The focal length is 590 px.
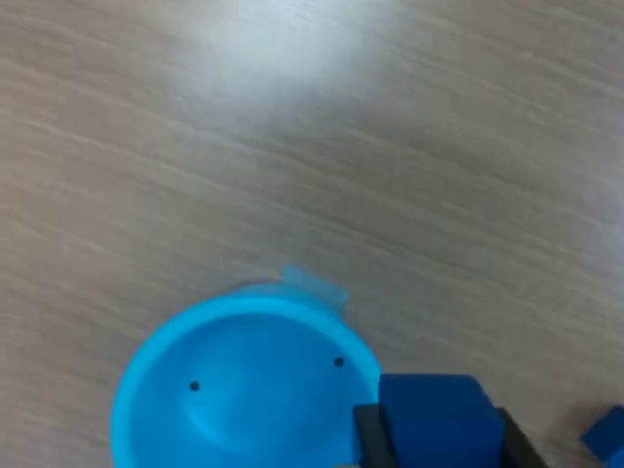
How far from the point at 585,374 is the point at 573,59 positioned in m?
0.145

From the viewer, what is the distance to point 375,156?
10.73 inches

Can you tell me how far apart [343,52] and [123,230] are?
12.9 centimetres

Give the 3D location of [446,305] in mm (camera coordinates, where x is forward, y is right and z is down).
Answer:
(279, 63, 33)

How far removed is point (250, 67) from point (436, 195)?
10.2cm

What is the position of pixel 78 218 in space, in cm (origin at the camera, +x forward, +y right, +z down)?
(27.4, -10.6, -0.8)

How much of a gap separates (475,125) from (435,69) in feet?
0.101

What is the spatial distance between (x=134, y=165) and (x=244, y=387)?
114mm

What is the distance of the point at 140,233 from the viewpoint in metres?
0.275

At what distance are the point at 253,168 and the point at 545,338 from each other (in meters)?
0.158

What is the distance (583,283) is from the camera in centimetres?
27.9

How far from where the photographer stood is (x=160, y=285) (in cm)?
27.7

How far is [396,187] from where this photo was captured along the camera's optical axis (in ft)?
0.899

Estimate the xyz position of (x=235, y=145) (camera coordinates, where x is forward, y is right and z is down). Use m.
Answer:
(0.271, -0.034, -0.041)

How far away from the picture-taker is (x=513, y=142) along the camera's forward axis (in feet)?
0.893

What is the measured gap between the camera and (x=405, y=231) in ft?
0.905

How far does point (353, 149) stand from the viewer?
10.71 inches

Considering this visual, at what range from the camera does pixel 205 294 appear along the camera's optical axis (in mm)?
278
